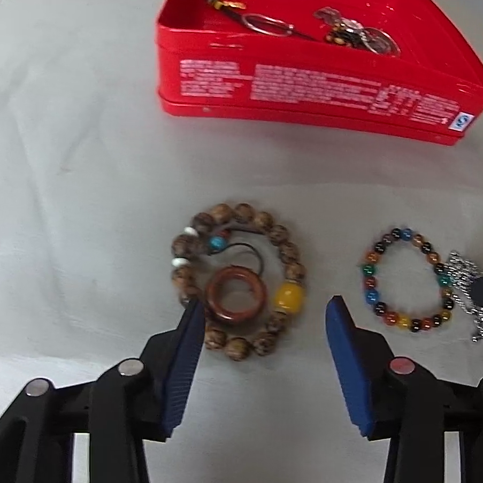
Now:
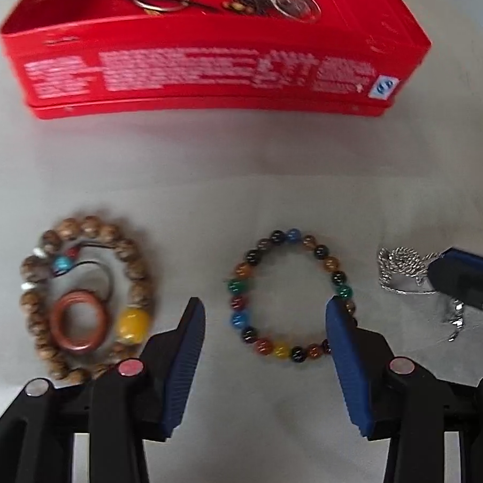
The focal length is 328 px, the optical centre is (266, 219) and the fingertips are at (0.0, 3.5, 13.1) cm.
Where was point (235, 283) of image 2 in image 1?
[368, 267]
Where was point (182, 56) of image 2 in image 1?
[324, 80]
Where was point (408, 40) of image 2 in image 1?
[482, 84]
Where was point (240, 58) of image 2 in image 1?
[367, 88]
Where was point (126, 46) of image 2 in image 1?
[281, 62]
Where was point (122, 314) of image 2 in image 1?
[279, 289]
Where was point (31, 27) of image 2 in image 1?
[190, 27]
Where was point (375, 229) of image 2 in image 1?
[462, 234]
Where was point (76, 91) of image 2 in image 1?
[219, 94]
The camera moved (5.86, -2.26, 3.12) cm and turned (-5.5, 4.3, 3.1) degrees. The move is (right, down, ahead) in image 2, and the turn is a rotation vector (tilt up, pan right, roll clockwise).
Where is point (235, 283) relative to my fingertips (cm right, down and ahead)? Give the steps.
Match in image 1: (368, 267)
Lens distortion: small
With the camera's turn undone = (368, 267) rotated by (5.5, -4.3, -3.1) degrees = (342, 230)
Parallax in x = 342 - 235 = 107 px
Pixels from centre = 342 - 266 = 76 px
Depth = (focal length * move right - pixels from centre * move ahead) / parallax = (328 * 5.86 - 76 * 3.12) / 107 = (1922.08 - 237.12) / 107 = 1684.96 / 107 = 15.7 cm
Right of the camera = (x - centre x) * depth / focal length = (235 - 266) * 15.7 / 328 = -1.5 cm
Down from the camera = (y - centre y) * depth / focal length = (283 - 219) * 15.7 / 328 = 3.1 cm
From the fingertips = (right, down, depth) - fingertips = (-1.5, 3.1, 15.7) - (0.0, 3.5, 13.1) = (-1.5, -0.4, 2.6) cm
Is that point where the fingertips would close? no
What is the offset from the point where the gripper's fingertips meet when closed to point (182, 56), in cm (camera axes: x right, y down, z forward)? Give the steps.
Match in image 1: (324, 80)
Lens distortion: too large to triangulate
Depth ~ 14.7 cm
Right of the camera ~ -4.2 cm
Down from the camera ~ -8.2 cm
From the fingertips = (right, down, depth) - fingertips = (-4.2, -8.2, 14.7) - (0.0, 3.5, 13.1) = (-4.2, -11.7, 1.6) cm
Is that point where the fingertips would close? no
